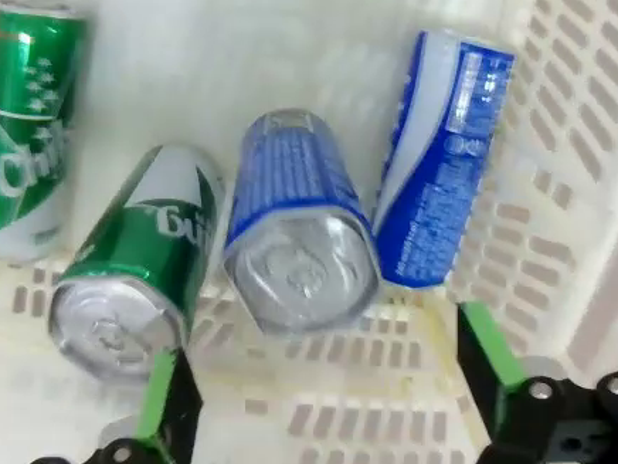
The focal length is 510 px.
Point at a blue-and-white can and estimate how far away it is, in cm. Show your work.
Position in the image: (444, 156)
Edges: (391, 150), (483, 173)
Size in pixels = √((483 - 391)² + (173 - 150)²) = 95 px
Actual size ≈ 4.8 cm
Distance from the camera = focal length × actual size / size in pixels = 510 × 4.8 / 95 = 25.8 cm
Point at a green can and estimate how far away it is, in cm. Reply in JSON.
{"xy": [26, 131], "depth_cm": 22.0}
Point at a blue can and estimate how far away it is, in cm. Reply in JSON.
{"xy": [295, 220], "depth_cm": 15.4}
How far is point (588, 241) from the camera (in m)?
0.17
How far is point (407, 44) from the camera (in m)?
0.27
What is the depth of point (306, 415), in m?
0.22
